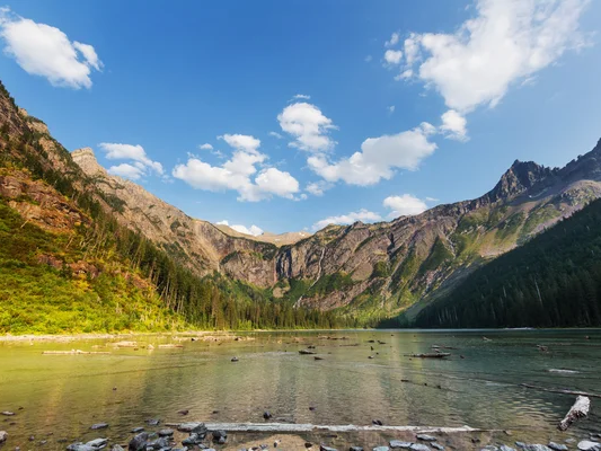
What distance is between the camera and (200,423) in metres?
14.6

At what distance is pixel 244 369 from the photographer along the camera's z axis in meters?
35.5

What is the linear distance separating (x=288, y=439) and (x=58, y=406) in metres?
14.3

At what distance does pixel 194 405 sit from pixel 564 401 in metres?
22.6

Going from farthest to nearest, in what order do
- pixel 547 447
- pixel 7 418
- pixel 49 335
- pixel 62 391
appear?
pixel 49 335, pixel 62 391, pixel 7 418, pixel 547 447

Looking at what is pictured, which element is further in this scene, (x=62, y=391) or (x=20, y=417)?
(x=62, y=391)

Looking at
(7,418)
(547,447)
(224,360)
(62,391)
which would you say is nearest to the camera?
(547,447)

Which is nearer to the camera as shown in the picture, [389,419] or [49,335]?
[389,419]

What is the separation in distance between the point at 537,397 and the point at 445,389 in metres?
5.56

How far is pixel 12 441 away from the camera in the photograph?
1211 cm

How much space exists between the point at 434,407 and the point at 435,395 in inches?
149

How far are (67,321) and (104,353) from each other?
42178 mm

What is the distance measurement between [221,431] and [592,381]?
29.4 metres

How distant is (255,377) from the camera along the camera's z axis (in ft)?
99.6

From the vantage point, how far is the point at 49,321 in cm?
7341

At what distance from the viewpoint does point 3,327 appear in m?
64.8

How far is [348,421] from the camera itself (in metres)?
16.6

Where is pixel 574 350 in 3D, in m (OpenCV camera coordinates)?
(42.54, 19.48, 51.83)

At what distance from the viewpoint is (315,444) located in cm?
1318

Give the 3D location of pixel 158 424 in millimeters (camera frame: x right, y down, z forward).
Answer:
(-6992, 9779, 15369)

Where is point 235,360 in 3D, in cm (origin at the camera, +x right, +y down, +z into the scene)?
(-887, 1817, 4261)

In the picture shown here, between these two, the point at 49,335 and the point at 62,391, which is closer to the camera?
the point at 62,391

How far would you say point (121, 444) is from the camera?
12307 millimetres
